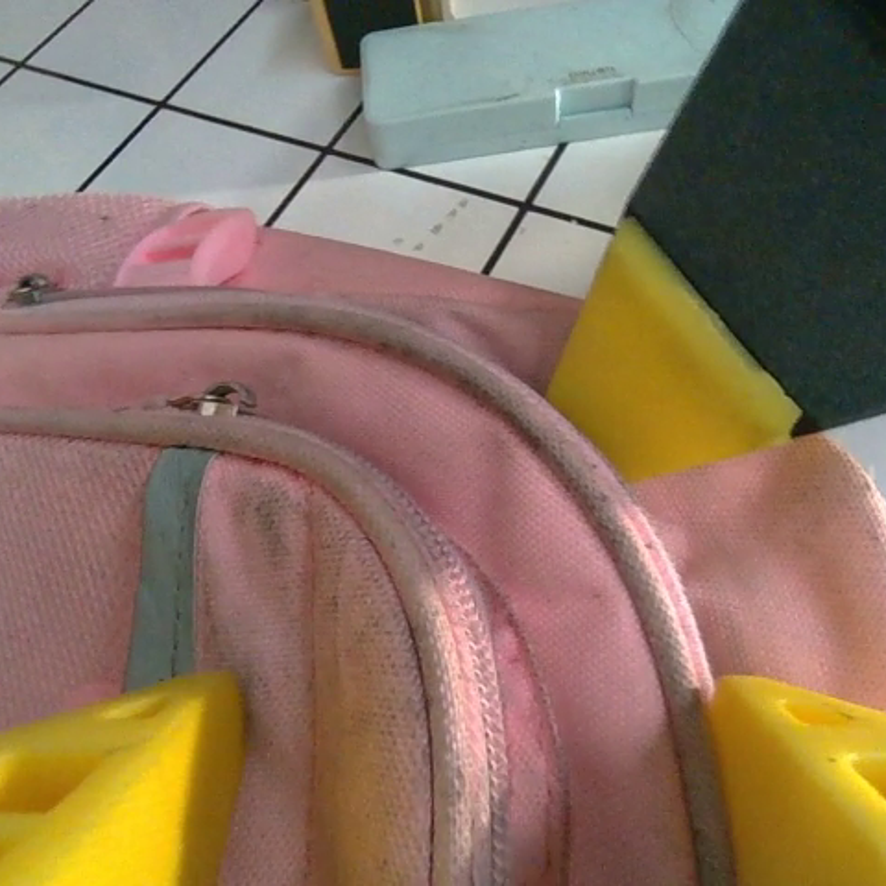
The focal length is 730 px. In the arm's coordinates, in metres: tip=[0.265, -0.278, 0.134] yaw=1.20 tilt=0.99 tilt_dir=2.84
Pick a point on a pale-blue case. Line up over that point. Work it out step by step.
Pale-blue case: pixel (523, 83)
Where the gripper would land: (474, 712)
Gap right in the image ≈ 0.014 m
Gap up in the image ≈ 0.265 m
Image right, in the arm's axes = (cos(yaw), sin(yaw)) = (cos(1.20), sin(1.20)) = (0.362, 0.932)
Image up, in the arm's axes = (-sin(yaw), cos(yaw)) = (-0.932, 0.362)
Move = gap right × image right + gap up × image up = 0.014 × (0.362, 0.932) + 0.265 × (-0.932, 0.362) = (-0.242, 0.109) m
Target = tip + move = (0.265, -0.278) + (-0.242, 0.109) = (0.023, -0.169) m
Distance to move = √((-0.242)² + 0.109²) = 0.265 m
Lined up before the move (within 0.02 m)? 0.265 ≥ 0.02, so no
